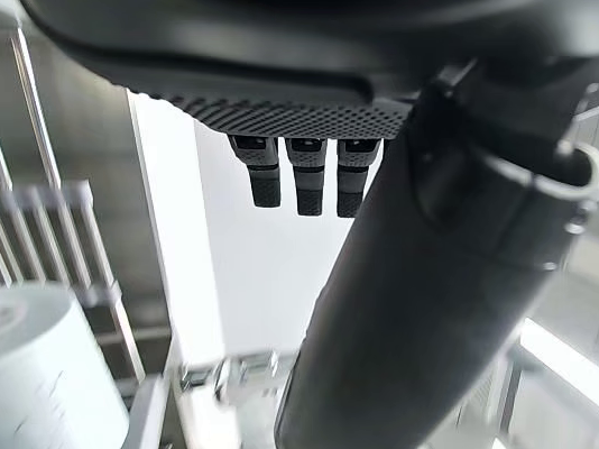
- Tell which is farther away: the spot at pixel (x=324, y=308) or the spot at pixel (x=187, y=2). Answer in JSON.
- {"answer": "spot at pixel (x=324, y=308)"}
- Tell which is farther away: the spot at pixel (x=99, y=385) or the spot at pixel (x=287, y=372). Answer in JSON.
- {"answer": "spot at pixel (x=287, y=372)"}
- Tell which is farther away: the spot at pixel (x=426, y=219) or the spot at pixel (x=204, y=382). Answer in JSON.
- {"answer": "spot at pixel (x=204, y=382)"}
- What distance is the spot at pixel (x=26, y=49) from the camera at in m? Answer in JSON.
- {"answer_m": 0.232}
- Tell me the distance between the spot at pixel (x=26, y=49) and the spot at pixel (x=204, y=382). Measure in m. Answer in JSON.
- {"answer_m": 0.390}
- How distant is the spot at pixel (x=287, y=372) from the spot at pixel (x=324, y=308) in m? Answer in JSON.
- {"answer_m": 0.454}
